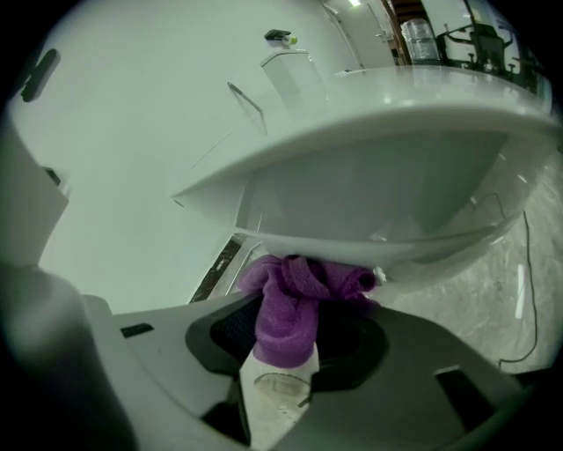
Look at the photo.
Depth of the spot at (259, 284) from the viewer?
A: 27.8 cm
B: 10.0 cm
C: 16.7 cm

B

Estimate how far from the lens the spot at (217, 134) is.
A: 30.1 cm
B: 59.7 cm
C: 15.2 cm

B

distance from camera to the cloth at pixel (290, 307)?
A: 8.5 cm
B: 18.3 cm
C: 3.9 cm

A

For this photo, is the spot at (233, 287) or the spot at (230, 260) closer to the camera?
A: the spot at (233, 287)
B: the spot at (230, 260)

A

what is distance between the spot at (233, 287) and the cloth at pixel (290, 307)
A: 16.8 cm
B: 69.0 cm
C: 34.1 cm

B

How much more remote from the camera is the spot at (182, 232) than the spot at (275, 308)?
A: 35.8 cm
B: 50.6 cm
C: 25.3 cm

B

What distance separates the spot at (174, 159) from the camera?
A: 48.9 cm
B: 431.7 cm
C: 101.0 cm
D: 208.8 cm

A

